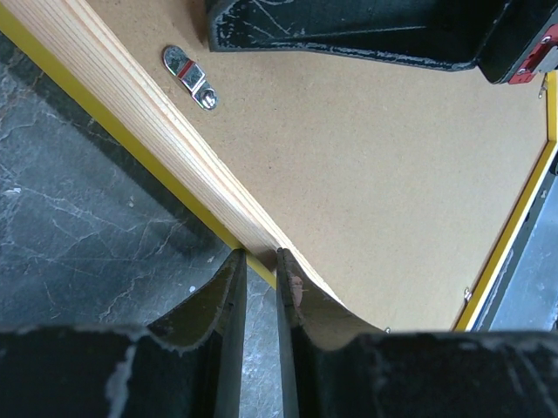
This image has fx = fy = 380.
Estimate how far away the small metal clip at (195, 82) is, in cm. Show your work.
True size ≈ 2.4 cm
Endpoints: (167, 48), (215, 105)
Apparent size = sqrt((215 - 167)^2 + (105 - 48)^2) = 75 px
Distance from the camera = focal length * true size / apparent size = 380 * 2.4 / 75 = 12.2 cm
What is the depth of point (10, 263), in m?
0.11
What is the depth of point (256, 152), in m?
0.15
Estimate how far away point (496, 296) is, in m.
0.43
